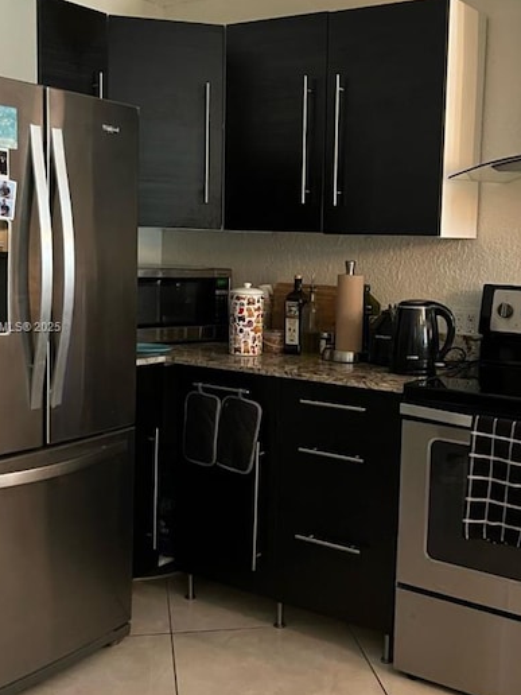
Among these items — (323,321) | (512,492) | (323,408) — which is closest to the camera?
(512,492)

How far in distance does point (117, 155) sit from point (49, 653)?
1461 millimetres

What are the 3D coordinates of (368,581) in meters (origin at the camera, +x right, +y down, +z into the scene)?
(0.33, 0.72, 2.69)

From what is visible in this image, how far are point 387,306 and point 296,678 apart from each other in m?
1.35

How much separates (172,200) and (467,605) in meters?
1.76

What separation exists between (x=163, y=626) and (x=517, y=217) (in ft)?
6.02

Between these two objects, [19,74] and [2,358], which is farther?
[19,74]

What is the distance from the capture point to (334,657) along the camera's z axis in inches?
108

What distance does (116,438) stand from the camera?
2731 millimetres

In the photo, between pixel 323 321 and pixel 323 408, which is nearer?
pixel 323 408

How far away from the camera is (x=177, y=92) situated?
3.23 meters

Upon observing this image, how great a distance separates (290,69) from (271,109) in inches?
6.2

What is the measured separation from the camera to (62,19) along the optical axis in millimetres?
3051

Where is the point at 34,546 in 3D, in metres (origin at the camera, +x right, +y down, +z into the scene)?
(-0.63, 0.55, 2.49)

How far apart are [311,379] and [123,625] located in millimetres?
987

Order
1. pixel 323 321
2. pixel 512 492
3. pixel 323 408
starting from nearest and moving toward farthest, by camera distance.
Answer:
pixel 512 492
pixel 323 408
pixel 323 321

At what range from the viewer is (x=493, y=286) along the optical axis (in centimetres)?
296

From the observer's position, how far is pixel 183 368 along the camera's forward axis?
10.1 feet

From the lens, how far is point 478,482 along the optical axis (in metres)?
2.33

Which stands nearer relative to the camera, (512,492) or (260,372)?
(512,492)

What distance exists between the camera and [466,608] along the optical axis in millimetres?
2465

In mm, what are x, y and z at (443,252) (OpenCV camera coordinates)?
(666, -345, 3132)

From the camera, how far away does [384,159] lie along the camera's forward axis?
9.51 ft
